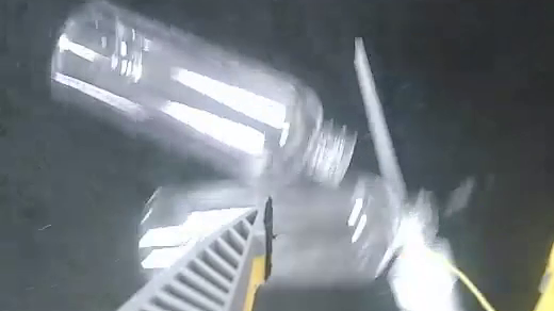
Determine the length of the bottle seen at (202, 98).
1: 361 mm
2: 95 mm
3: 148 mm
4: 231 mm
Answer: 3
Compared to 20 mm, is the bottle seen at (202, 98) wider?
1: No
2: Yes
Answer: 2
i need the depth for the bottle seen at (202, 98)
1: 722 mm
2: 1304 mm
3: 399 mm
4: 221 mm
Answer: 4
